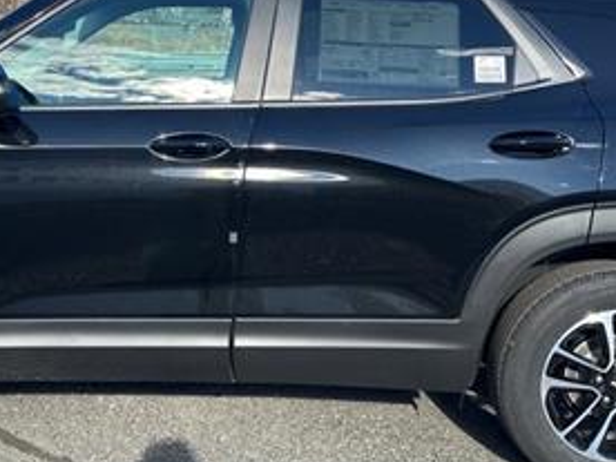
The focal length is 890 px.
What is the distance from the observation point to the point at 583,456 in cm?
329

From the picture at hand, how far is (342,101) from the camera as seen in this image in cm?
306

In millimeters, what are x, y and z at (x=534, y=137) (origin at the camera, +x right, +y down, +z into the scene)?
(742, -317, 3063)

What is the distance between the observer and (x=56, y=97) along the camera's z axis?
3005 millimetres

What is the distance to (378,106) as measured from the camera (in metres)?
3.07

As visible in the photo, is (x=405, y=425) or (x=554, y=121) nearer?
(x=554, y=121)

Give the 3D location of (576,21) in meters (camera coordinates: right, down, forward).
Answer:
(0.93, -0.73, 3.20)

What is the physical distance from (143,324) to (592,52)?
1804 millimetres

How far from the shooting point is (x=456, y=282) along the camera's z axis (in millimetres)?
3127

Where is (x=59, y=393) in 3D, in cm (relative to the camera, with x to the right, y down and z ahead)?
(-105, 68, 371)

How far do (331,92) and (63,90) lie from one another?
932 millimetres

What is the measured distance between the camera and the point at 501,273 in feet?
10.2

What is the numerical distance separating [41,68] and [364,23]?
3.78 ft

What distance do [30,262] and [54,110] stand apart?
20.8 inches

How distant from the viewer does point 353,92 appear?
3.09m

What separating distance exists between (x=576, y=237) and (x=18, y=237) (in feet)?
6.13

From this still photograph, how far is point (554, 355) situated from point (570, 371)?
0.08 m

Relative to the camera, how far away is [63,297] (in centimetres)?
303

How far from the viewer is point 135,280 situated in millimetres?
3036
